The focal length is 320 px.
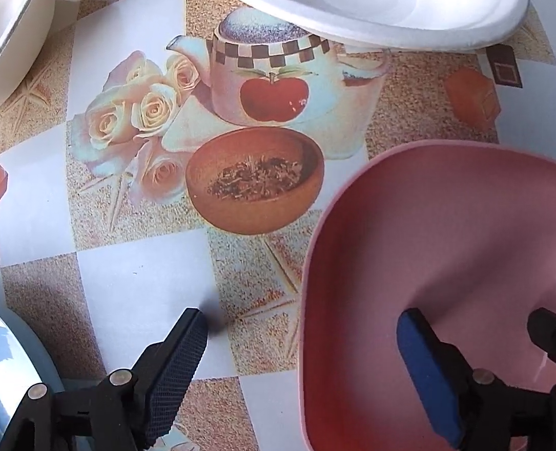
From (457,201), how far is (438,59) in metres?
0.066

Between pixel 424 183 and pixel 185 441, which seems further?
pixel 185 441

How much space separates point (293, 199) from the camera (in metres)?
0.118

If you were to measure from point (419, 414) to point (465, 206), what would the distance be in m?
0.092

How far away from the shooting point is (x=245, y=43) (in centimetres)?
11.7

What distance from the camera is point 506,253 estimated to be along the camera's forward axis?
10.5 centimetres

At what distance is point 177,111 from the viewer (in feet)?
0.391

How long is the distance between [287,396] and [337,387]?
23 millimetres

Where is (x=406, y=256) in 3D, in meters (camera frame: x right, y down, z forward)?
(0.048, 0.012, 0.110)

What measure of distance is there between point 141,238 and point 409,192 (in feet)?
0.347

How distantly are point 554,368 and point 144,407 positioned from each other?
0.173 meters

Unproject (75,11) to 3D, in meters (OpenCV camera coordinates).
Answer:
(-0.118, -0.122, 0.120)

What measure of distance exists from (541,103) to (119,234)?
211 millimetres

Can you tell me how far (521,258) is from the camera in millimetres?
104

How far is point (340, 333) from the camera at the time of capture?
0.113 meters

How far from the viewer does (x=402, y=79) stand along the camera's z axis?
114mm

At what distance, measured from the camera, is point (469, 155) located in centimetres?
9.2

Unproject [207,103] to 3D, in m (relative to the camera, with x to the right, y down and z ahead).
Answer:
(-0.029, -0.049, 0.118)

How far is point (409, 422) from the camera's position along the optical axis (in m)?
0.110
